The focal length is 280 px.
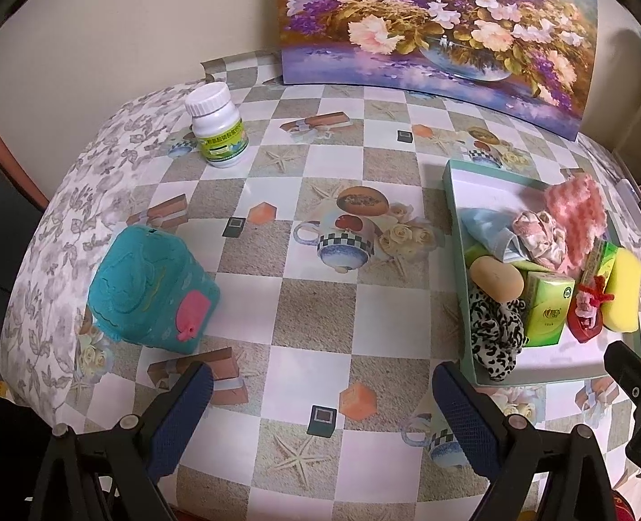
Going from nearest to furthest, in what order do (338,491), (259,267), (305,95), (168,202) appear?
(338,491), (259,267), (168,202), (305,95)

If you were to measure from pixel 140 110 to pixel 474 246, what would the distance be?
672 mm

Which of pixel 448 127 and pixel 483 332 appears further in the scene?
pixel 448 127

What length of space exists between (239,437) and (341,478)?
87 millimetres

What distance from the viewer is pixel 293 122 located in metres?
0.350

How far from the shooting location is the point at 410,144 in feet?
1.036

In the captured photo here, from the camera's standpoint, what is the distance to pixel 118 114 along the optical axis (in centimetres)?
47.3

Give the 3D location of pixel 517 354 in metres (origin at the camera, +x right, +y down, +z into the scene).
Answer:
(0.179, 0.080, 0.191)

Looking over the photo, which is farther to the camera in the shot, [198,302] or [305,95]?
[305,95]

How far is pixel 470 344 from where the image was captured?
176mm

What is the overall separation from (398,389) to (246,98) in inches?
18.43

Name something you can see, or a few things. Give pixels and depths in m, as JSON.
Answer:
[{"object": "white pill bottle", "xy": [219, 126], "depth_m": 0.259}]

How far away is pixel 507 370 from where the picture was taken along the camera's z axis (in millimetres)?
165

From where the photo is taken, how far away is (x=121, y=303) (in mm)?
145

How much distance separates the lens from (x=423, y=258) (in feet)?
0.797

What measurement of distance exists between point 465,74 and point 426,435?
506 millimetres

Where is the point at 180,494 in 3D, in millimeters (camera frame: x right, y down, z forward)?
(-124, 199, 150)

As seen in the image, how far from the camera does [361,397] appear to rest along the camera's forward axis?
7.50 inches
